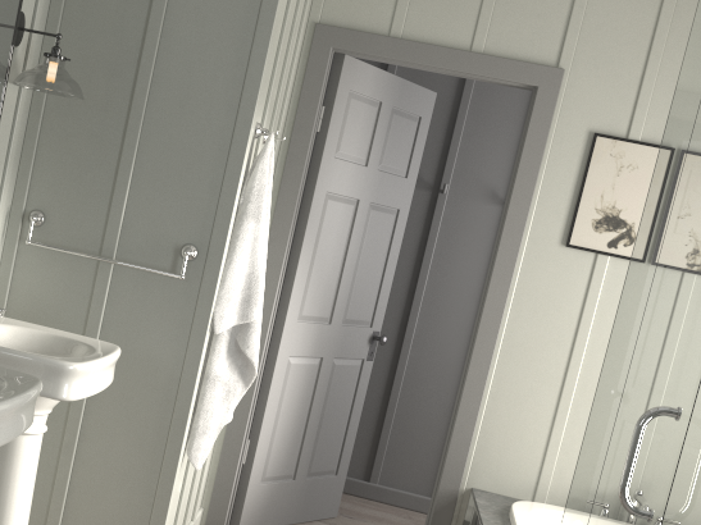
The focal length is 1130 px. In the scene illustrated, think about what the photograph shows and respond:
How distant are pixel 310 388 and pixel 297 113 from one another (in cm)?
124

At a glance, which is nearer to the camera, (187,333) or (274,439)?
(187,333)

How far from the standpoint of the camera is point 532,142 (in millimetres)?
4724

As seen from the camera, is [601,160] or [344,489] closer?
[601,160]

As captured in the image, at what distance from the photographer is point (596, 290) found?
15.6 ft

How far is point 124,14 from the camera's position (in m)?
3.77

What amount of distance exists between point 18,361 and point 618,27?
2.85 meters

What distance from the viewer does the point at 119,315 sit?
12.5 ft

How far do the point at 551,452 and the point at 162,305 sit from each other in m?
1.86

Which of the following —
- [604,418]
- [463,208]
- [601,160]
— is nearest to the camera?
[604,418]

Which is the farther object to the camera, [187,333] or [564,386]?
[564,386]

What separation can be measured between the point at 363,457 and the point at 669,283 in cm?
371

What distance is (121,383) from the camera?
3803mm

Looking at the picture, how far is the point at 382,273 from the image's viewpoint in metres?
5.45

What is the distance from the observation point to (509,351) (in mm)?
4775

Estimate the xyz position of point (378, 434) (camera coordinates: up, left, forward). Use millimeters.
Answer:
(-924, -149, 6117)

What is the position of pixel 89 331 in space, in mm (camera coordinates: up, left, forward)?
(-232, 889, 3790)

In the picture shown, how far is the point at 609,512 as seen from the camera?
2618 mm

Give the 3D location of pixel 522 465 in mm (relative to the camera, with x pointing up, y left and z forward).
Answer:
(-839, -699, 4783)

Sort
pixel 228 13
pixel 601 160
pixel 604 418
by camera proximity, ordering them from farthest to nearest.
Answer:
pixel 601 160 > pixel 228 13 > pixel 604 418

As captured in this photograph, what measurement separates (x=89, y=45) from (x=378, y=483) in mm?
3205

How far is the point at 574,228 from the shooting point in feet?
15.5

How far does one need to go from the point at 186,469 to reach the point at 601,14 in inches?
95.2
